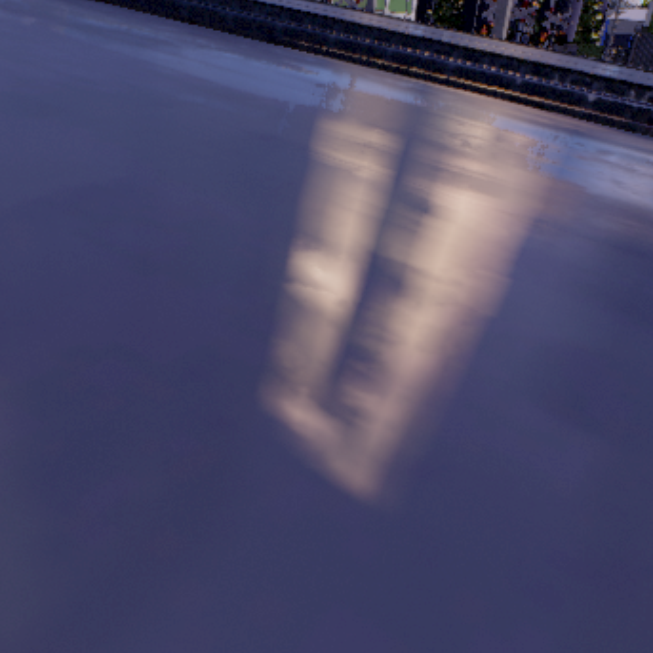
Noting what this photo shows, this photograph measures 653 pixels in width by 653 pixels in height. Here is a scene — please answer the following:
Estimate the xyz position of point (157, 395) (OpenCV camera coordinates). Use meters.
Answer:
(-0.11, 0.05, 0.39)

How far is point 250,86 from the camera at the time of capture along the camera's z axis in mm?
1532

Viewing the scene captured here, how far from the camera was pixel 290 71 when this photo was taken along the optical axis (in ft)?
6.19

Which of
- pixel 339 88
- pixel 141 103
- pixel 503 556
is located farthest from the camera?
pixel 339 88

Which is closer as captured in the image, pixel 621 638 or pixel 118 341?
pixel 621 638

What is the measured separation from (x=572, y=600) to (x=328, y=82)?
67.7 inches

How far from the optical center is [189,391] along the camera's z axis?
0.40m

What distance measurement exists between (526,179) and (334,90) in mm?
757

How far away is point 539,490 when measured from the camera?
1.19ft

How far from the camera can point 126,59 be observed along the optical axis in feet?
5.20

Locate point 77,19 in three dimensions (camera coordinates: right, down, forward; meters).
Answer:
(-0.81, -0.98, 2.15)

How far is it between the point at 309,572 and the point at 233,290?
0.31 meters

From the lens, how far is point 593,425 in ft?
1.43

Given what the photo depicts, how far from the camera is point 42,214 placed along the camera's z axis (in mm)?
636

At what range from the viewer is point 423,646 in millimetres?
255

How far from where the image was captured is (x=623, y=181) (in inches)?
48.8

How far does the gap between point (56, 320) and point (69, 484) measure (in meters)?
0.18

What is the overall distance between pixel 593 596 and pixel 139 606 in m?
0.22

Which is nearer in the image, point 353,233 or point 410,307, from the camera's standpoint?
point 410,307

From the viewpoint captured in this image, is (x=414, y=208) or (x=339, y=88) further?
(x=339, y=88)

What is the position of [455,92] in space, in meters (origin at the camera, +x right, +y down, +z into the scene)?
(0.43, -0.75, 2.09)

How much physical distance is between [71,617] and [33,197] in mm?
538

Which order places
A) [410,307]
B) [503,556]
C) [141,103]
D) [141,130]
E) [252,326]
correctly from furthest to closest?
1. [141,103]
2. [141,130]
3. [410,307]
4. [252,326]
5. [503,556]
